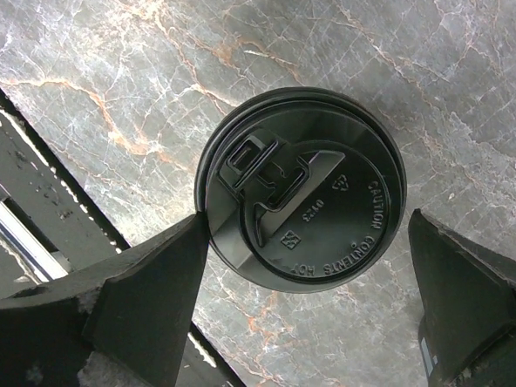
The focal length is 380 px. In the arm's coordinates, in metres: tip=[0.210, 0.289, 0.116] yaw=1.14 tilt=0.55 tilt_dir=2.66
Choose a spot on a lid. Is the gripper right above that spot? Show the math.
Lid: at (302, 184)
Spot straight below the gripper: (307, 218)
Error right in the image ≈ -0.003 m
Error up in the image ≈ 0.015 m
Image right, in the arm's axes = (cos(yaw), sin(yaw)) = (cos(1.14), sin(1.14)) = (0.418, 0.909)
Image up, in the arm's axes = (-sin(yaw), cos(yaw)) = (-0.909, 0.418)
Move = error right × image right + error up × image up = -0.003 × (0.418, 0.909) + 0.015 × (-0.909, 0.418) = (-0.015, 0.004) m
Target = tip + move = (0.210, 0.289) + (-0.015, 0.004) = (0.195, 0.293) m
Distance to move = √((-0.015)² + 0.004²) = 0.016 m
Lined up (within 0.02 m)? 0.016 < 0.02, so yes
